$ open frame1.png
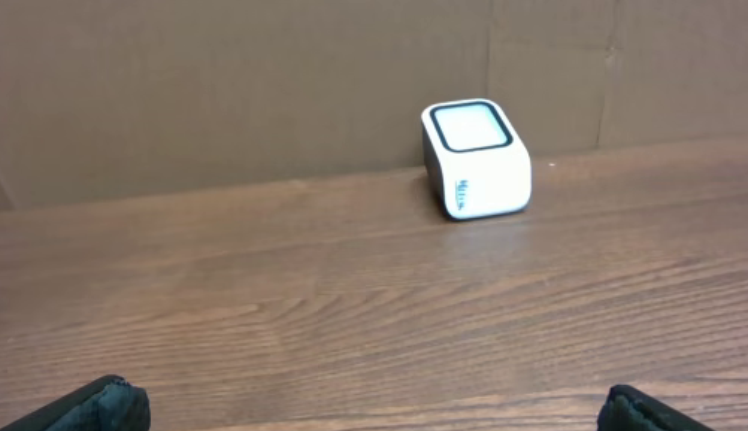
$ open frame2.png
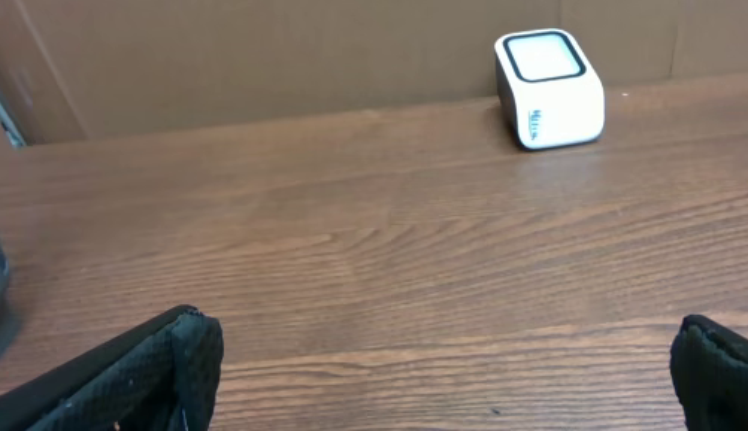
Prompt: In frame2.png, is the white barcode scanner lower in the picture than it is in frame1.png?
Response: No

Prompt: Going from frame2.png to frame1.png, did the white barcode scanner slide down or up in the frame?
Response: Down

